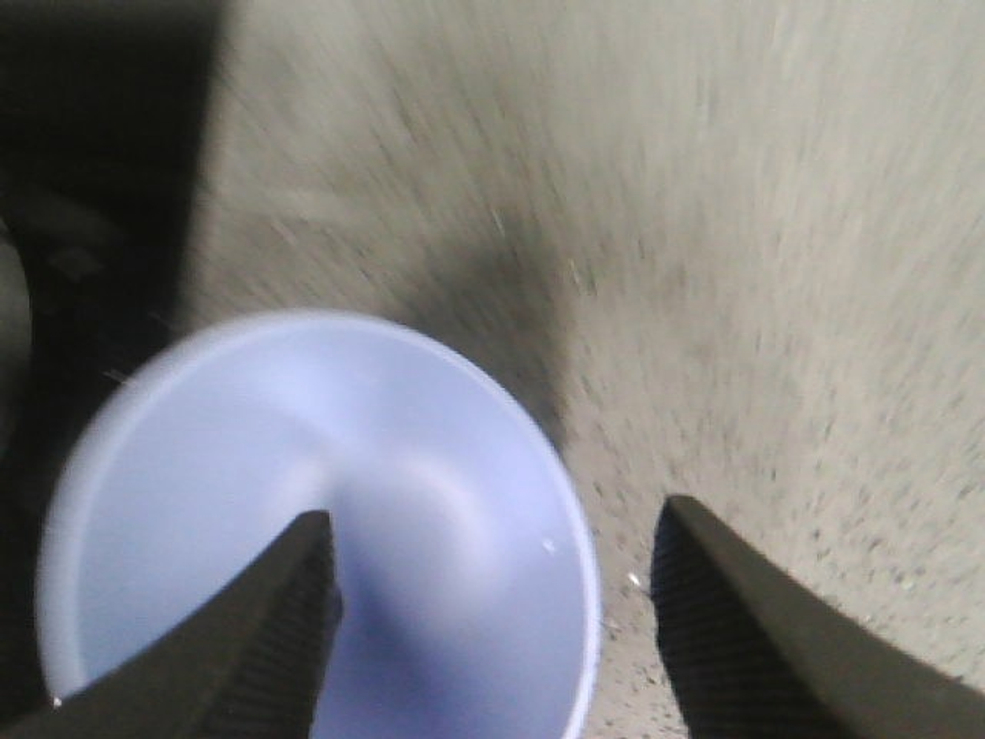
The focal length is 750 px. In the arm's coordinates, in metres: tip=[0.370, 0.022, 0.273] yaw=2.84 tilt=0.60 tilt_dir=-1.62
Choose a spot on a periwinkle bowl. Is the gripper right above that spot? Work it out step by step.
Periwinkle bowl: at (230, 508)
Spot straight below the gripper: (554, 540)
Error right in the image ≈ -0.114 m
Error up in the image ≈ 0.012 m
Image right, in the arm's axes = (cos(yaw), sin(yaw)) = (cos(2.84), sin(2.84)) = (-0.955, 0.297)
Image up, in the arm's axes = (-sin(yaw), cos(yaw)) = (-0.297, -0.955)
Move = error right × image right + error up × image up = -0.114 × (-0.955, 0.297) + 0.012 × (-0.297, -0.955) = (0.105, -0.045) m
New position = tip + move = (0.370, 0.022) + (0.105, -0.045) = (0.475, -0.023) m
Length of the move = √(0.105² + (-0.045)²) = 0.114 m
Lined up (within 0.02 m)? 0.114 ≥ 0.02, so no
